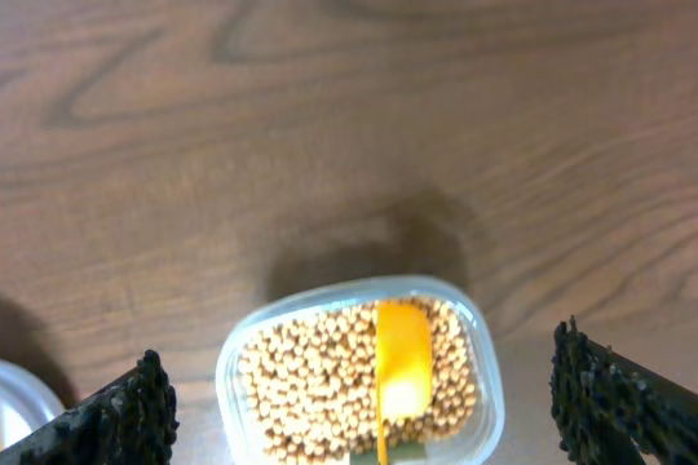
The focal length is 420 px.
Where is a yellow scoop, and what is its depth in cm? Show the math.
Location: (403, 327)
Edges: (376, 383), (431, 383)
Span in the image = 431 - 376 = 55 px
True span: about 2.8 cm
Depth = focal length * true span / span in the image = 420 * 2.8 / 55 = 21.4 cm
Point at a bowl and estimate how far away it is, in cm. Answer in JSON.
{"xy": [345, 291], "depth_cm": 24.4}
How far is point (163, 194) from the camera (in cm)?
31.6
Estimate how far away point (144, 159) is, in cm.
31.6
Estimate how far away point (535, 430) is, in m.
0.308
